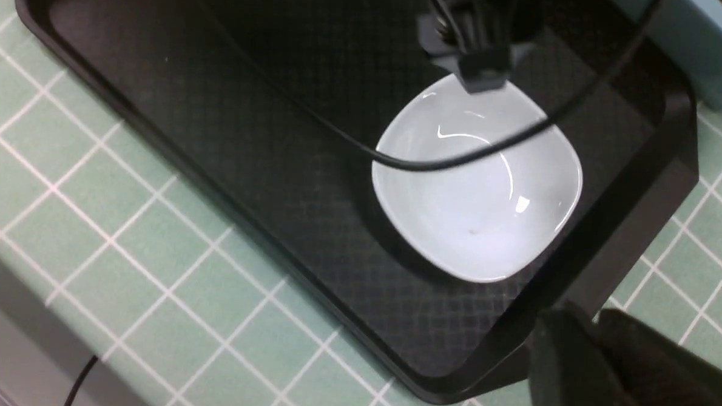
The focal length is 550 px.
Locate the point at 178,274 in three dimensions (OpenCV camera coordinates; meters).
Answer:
(-0.115, 0.045, 0.353)

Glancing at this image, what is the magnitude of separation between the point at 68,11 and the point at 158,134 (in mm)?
100

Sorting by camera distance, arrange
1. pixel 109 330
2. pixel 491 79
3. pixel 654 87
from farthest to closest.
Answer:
pixel 654 87, pixel 109 330, pixel 491 79

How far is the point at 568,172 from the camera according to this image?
37.5cm

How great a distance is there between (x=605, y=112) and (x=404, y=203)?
0.173 metres

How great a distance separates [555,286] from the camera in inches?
14.32

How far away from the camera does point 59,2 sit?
0.366 m

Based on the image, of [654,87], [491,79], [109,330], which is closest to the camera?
[491,79]

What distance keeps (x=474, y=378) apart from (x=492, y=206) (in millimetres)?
113

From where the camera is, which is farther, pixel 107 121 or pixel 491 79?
pixel 107 121

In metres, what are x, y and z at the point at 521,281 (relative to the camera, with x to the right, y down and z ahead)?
(0.111, 0.054, 0.378)

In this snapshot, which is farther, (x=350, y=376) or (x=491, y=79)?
(x=350, y=376)

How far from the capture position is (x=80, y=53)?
363 millimetres

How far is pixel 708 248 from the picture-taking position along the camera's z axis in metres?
0.404

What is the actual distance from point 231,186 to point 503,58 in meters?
0.191

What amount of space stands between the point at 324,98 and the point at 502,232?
0.502ft

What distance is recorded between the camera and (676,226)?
0.404 metres

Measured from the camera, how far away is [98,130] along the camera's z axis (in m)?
0.360

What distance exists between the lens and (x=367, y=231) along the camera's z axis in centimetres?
37.0

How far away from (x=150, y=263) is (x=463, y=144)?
0.709 feet

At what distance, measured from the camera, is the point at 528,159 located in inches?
14.68

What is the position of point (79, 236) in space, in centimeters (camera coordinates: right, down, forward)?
(-17.4, 2.1, 34.9)

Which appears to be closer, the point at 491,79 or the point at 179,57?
the point at 491,79
